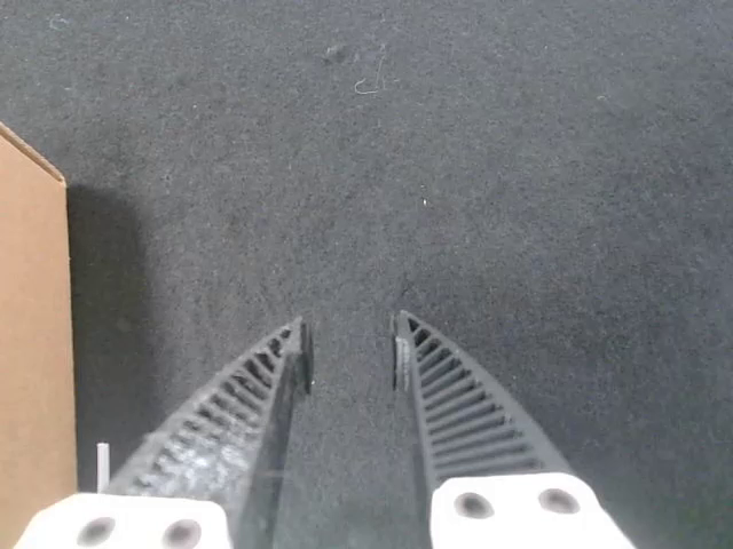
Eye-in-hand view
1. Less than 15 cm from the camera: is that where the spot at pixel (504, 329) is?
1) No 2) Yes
1)
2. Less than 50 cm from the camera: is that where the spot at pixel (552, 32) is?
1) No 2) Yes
2)
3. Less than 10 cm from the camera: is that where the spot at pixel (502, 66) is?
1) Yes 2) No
2)
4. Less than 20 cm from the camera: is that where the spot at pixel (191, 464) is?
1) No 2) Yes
2)
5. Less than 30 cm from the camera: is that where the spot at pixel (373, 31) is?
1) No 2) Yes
2)
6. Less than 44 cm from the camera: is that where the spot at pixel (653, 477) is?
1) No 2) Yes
2)
